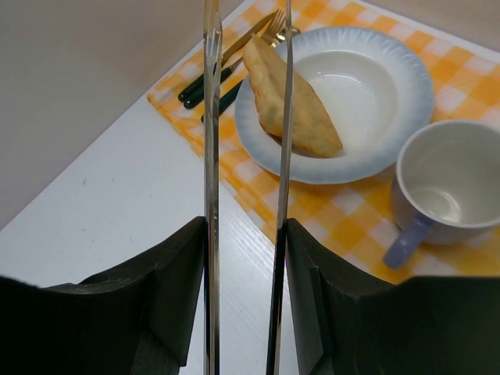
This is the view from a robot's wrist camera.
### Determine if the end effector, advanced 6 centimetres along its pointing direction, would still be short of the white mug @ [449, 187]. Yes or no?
Yes.

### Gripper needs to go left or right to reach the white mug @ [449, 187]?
Right, as far as I can tell.

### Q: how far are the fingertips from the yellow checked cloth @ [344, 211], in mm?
190 millimetres in a straight line.

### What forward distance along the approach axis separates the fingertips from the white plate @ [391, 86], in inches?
8.5 inches more.

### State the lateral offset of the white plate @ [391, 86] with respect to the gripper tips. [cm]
15.0 centimetres right, roughly.

